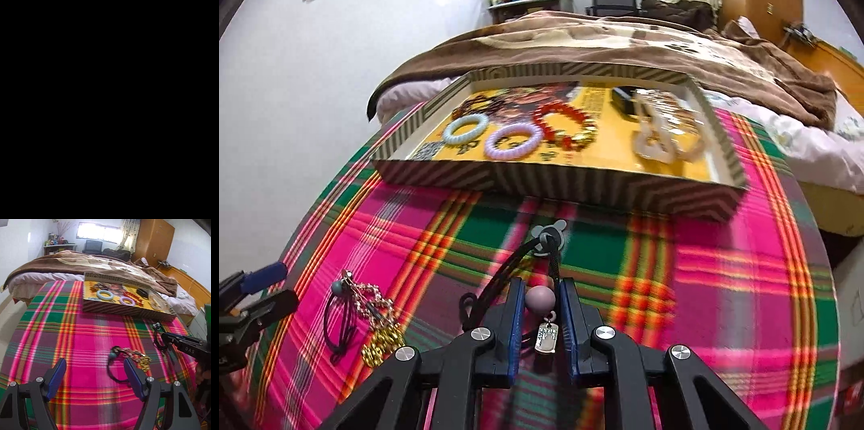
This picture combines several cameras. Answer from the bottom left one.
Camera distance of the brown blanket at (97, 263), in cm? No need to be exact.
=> approx. 90 cm
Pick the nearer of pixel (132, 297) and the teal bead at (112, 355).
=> the teal bead at (112, 355)
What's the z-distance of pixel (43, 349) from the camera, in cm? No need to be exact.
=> approx. 14 cm
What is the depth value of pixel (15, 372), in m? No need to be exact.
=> approx. 0.10 m
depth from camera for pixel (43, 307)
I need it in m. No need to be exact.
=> approx. 0.22 m
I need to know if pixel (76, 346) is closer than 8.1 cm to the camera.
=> no
